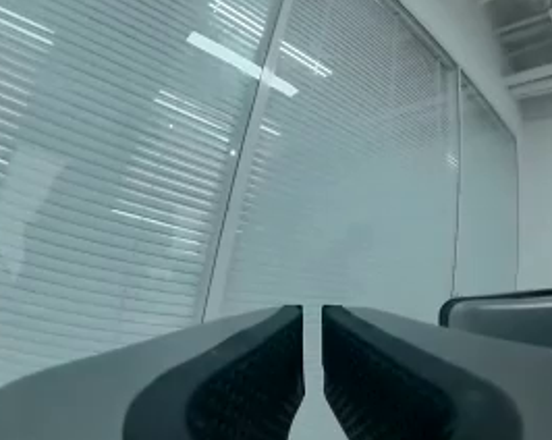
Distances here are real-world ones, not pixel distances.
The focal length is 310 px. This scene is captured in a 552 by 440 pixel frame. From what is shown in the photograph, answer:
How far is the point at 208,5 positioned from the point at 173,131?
13.45 inches

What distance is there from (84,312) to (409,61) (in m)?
1.371

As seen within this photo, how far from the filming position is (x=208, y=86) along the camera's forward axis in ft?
2.177

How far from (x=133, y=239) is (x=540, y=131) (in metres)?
2.728

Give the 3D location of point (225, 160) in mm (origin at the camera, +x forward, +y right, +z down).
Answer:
(694, -116, -131)

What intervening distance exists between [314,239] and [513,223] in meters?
1.737

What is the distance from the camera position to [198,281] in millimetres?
665

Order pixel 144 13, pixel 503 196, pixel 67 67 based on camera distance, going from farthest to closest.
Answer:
pixel 503 196 → pixel 144 13 → pixel 67 67

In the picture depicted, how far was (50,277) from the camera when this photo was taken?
19.86 inches

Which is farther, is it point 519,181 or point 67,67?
point 519,181

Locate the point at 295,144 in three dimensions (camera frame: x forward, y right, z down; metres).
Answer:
(0.798, 0.051, -0.197)

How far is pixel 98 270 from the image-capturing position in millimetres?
553

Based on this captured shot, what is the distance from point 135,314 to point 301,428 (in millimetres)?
553

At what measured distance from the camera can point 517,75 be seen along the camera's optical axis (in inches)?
69.24

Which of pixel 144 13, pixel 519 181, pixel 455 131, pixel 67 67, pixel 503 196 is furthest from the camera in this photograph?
pixel 519 181

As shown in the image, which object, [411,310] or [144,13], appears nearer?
[144,13]

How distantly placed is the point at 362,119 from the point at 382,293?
56.8cm

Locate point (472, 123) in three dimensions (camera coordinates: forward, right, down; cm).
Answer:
(142.0, 104.4, -48.3)

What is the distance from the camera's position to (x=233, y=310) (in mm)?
707

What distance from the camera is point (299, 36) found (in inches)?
31.69

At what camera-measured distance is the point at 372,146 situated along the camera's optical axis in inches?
38.07

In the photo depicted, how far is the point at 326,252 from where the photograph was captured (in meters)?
0.852
